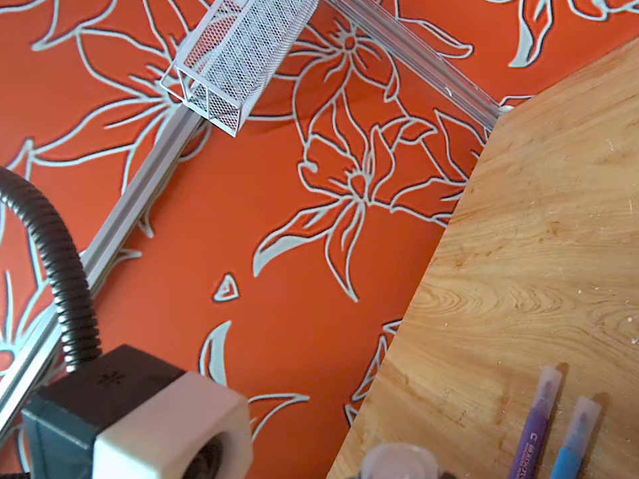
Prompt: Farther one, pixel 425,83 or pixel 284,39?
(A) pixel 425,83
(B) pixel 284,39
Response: (A) pixel 425,83

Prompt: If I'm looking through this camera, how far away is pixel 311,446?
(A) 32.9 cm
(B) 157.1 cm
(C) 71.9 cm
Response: (C) 71.9 cm

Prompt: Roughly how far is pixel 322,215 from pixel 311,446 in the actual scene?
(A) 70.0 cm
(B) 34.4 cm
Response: (B) 34.4 cm

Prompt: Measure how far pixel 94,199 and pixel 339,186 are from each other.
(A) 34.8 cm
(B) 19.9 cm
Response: (A) 34.8 cm

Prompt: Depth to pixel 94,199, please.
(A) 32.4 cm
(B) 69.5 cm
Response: (B) 69.5 cm

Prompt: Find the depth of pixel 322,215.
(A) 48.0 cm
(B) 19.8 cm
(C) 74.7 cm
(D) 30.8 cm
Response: (C) 74.7 cm

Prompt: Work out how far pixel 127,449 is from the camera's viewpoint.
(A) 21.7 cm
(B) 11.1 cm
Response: (B) 11.1 cm

